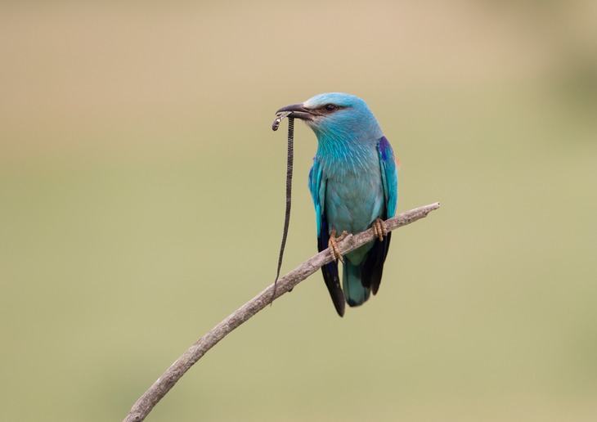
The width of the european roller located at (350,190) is 12.0 cm.
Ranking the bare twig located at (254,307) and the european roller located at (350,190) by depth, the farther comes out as the european roller.
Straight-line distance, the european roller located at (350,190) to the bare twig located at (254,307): 34.5 cm.
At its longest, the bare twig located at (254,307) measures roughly 41.1 cm.
